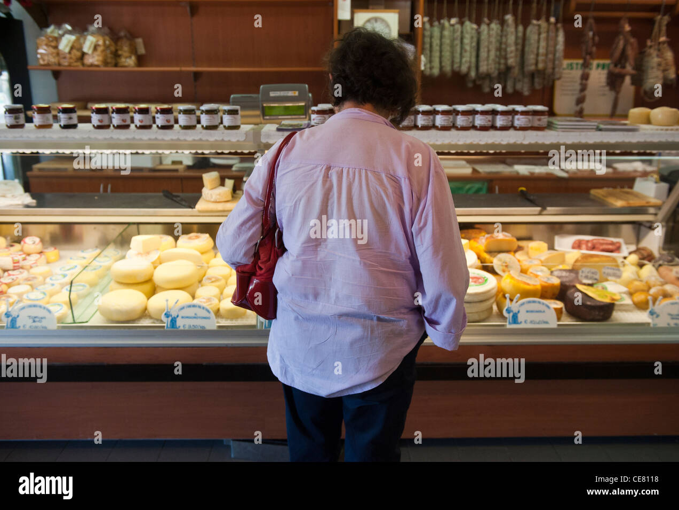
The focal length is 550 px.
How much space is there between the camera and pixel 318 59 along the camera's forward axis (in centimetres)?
587

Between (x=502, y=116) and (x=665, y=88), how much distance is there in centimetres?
456

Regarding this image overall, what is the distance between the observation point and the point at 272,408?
2.60 m

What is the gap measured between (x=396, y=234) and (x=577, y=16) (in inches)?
198

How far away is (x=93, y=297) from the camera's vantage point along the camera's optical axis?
2.57 metres

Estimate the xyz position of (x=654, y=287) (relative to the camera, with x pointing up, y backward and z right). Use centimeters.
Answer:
(-15, -261, 149)

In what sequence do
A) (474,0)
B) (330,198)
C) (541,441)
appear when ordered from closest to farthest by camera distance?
(330,198) → (541,441) → (474,0)

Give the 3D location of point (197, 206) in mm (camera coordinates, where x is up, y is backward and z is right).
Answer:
(242, -2735, -710)

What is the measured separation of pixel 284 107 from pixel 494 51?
3.18m

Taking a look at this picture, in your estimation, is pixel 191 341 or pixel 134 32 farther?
pixel 134 32

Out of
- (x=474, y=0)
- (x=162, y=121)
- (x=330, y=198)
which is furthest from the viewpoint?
(x=474, y=0)

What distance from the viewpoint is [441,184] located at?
5.06 feet

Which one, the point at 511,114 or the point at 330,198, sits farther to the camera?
the point at 511,114

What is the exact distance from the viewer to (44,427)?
2600 millimetres

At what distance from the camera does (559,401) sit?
2603mm

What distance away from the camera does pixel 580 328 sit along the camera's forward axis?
98.3 inches

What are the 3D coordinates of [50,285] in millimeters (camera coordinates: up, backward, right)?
(-146, -2596, -1368)

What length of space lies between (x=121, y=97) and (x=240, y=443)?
4675 millimetres

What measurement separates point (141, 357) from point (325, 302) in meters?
1.20

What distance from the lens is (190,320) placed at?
245 cm

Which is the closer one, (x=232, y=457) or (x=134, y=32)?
(x=232, y=457)

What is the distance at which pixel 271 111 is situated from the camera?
278cm

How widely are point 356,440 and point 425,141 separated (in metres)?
1.27
